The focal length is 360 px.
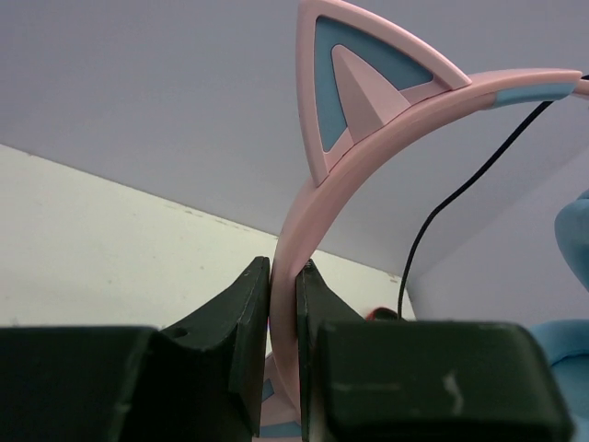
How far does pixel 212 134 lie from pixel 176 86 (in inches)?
4.42

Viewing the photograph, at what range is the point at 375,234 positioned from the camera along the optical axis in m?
0.961

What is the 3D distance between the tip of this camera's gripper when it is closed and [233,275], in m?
0.642

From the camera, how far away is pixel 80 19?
54.2 cm

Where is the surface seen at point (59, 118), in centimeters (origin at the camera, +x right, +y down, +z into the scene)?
(-43.7, -19.8, 65.4)

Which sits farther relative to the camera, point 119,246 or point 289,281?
point 119,246

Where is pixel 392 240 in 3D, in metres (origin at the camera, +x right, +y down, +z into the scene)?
(0.262, 0.041, 0.986)

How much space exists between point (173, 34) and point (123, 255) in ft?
1.296

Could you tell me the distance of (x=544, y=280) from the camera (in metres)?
0.802

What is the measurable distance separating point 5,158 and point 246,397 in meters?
0.810

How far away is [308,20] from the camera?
106mm

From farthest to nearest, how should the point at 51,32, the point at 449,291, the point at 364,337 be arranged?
the point at 449,291, the point at 51,32, the point at 364,337

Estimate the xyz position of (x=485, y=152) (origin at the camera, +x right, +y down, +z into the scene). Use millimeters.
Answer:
(417, -163, 790)

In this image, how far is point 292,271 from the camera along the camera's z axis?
127 millimetres

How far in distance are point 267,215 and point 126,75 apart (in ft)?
1.363

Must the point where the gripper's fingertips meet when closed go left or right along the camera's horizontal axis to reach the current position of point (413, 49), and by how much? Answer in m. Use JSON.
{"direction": "right", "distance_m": 0.040}

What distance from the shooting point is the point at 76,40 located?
56.2 cm

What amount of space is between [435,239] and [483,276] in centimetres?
15.3

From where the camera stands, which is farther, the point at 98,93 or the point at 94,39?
the point at 98,93

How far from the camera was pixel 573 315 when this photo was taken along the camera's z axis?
73.2 centimetres

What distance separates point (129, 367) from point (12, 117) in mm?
818

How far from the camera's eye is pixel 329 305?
9.3 cm

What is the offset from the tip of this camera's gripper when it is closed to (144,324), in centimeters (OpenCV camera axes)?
(-25.4, 15.1, 45.8)

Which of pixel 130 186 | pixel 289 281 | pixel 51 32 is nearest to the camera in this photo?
pixel 289 281

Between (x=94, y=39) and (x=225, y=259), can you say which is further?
(x=225, y=259)

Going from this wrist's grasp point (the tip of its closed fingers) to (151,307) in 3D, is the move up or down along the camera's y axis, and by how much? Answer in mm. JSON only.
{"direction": "down", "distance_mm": 127}

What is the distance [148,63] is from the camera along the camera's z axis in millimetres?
596
